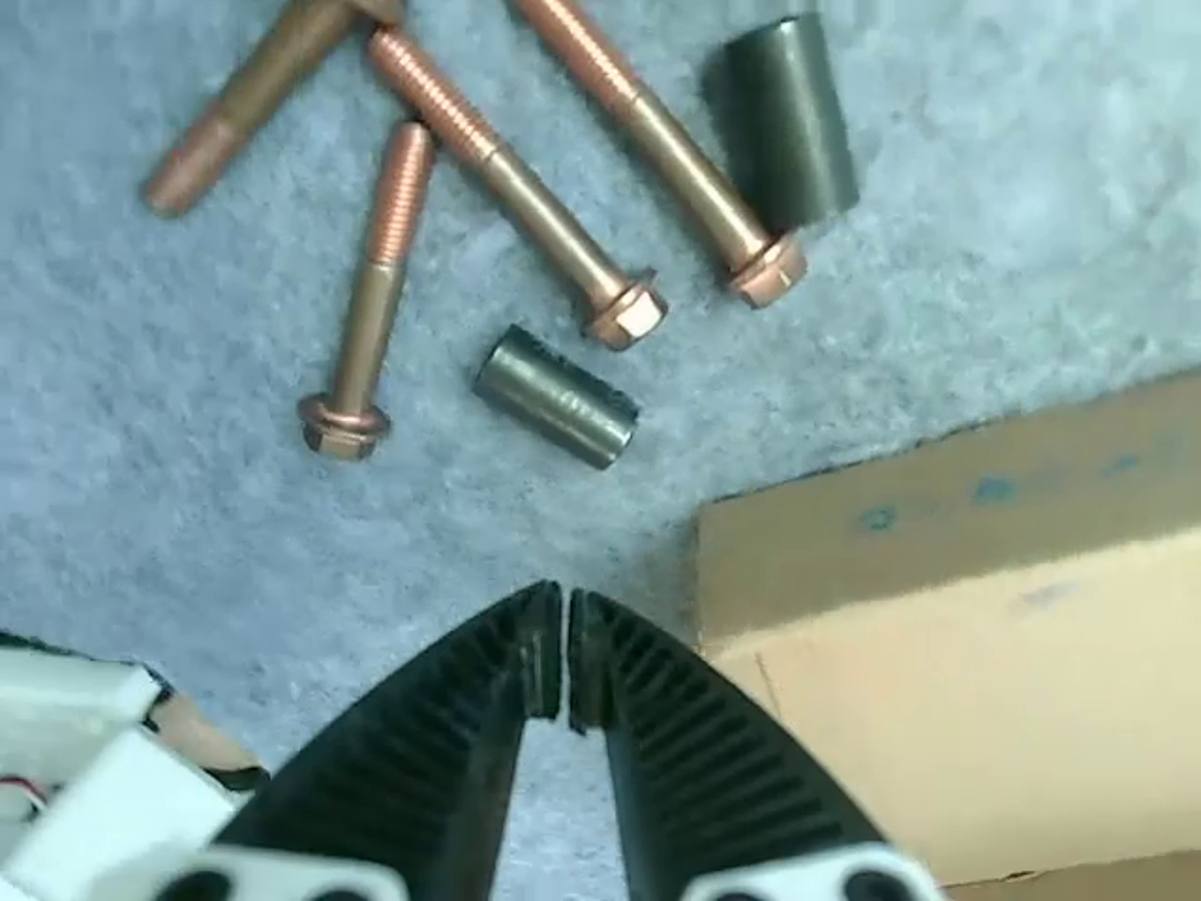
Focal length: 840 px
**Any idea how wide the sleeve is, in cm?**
~1.6 centimeters

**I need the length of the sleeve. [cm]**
~3.5 centimeters

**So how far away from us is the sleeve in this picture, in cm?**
~17.6 centimeters

